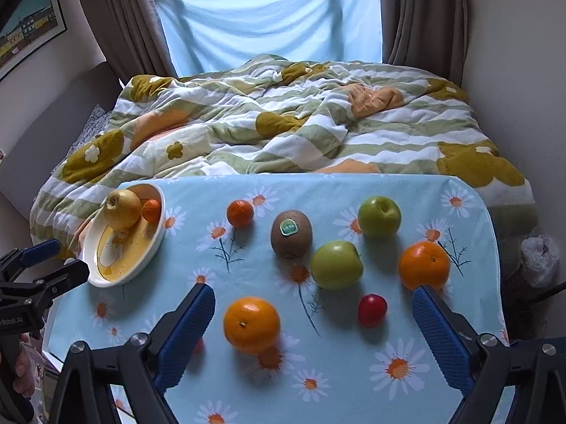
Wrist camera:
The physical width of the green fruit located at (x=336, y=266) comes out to 5.2 centimetres.
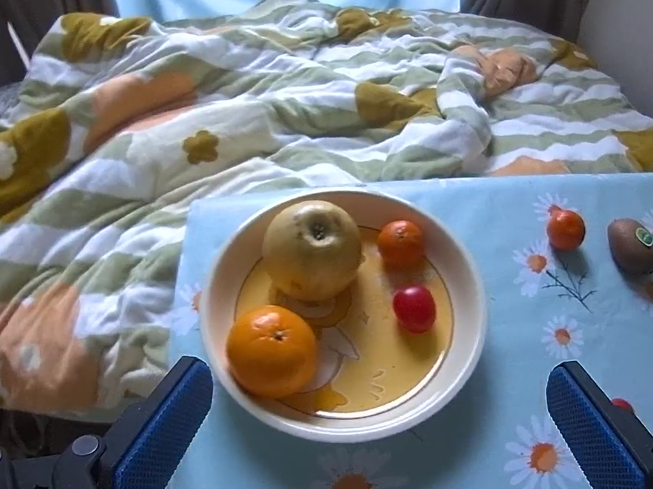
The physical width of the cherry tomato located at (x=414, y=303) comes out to 2.9 centimetres.
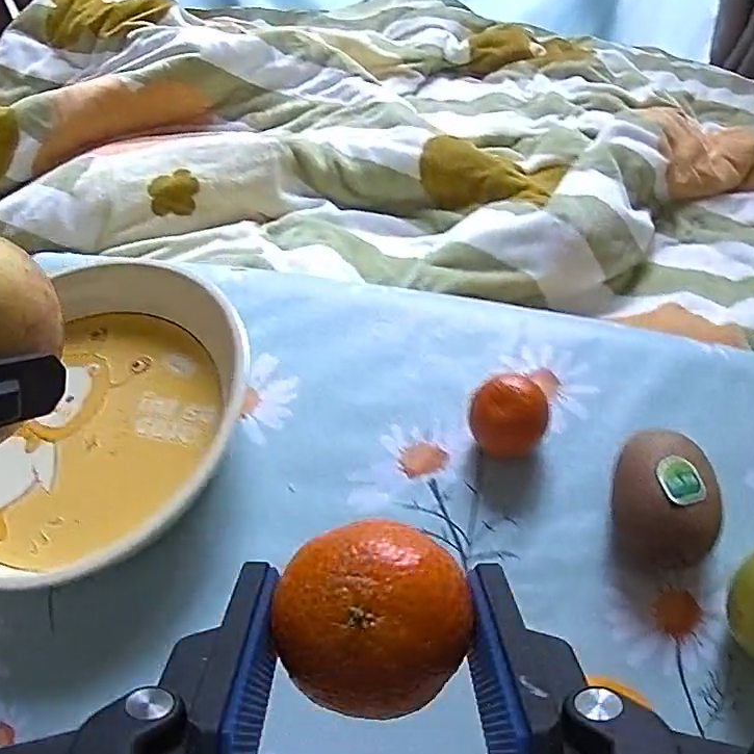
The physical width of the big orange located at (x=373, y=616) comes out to 3.5 centimetres.
